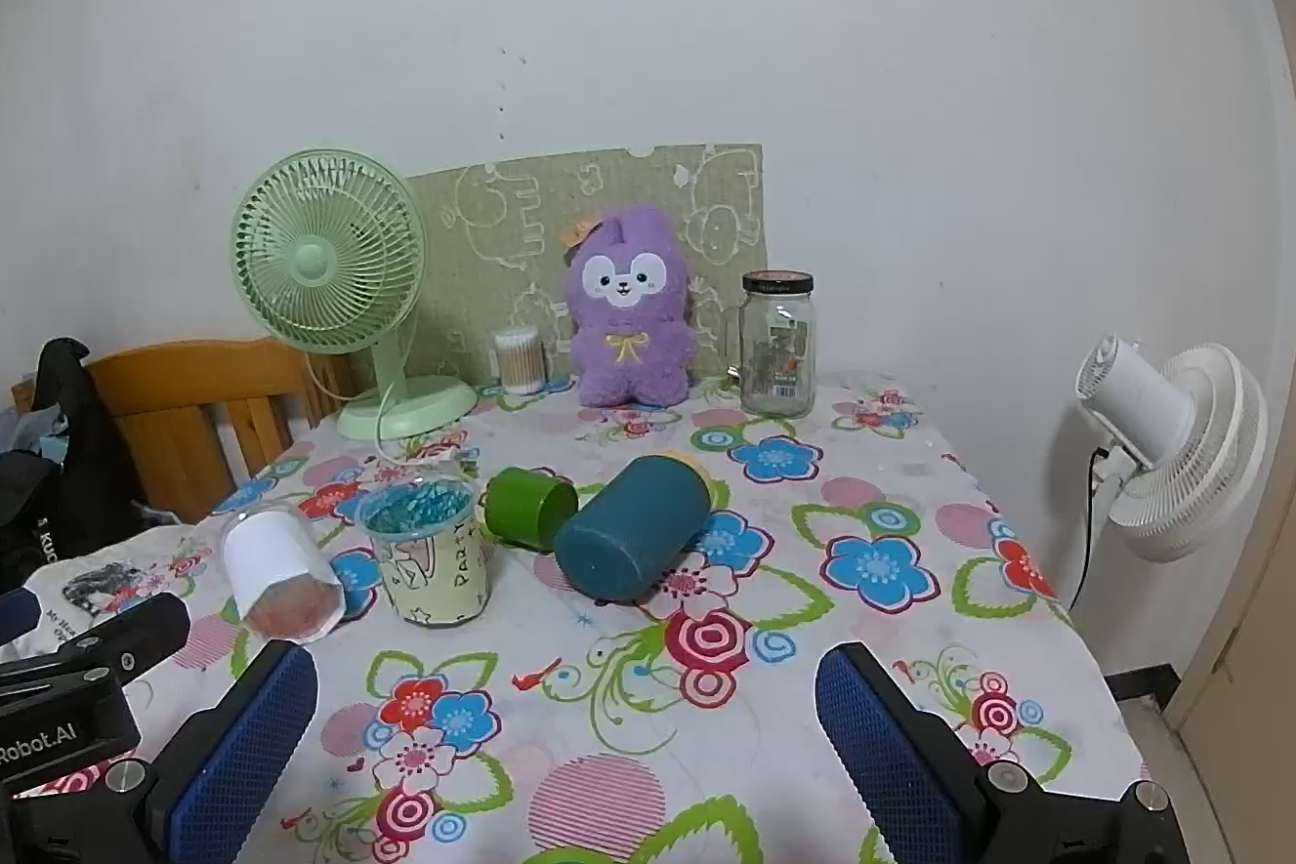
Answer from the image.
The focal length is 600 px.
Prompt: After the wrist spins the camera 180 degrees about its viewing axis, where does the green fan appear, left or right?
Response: right

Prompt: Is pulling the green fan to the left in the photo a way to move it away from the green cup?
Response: yes

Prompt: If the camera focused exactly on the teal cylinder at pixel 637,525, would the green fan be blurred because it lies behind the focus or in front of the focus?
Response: behind the focus

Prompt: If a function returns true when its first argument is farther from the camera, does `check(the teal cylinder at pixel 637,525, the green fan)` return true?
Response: no

